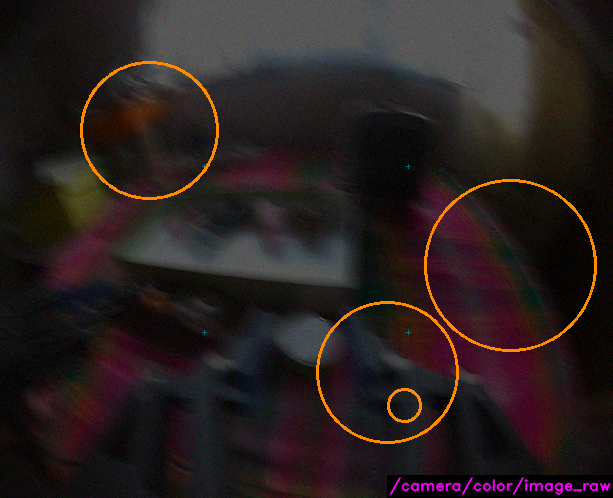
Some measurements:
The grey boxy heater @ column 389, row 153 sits 0.255 meters from the camera.
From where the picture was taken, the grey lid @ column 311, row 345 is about 0.135 meters away.
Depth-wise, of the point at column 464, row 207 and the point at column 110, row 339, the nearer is the point at column 110, row 339.
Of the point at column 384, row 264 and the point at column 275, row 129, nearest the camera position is the point at column 384, row 264.
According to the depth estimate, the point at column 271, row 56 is 0.452 meters from the camera.
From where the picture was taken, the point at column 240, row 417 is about 0.125 meters away.
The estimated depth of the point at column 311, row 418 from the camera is 0.125 meters.
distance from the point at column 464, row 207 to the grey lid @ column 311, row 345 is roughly 0.338 meters
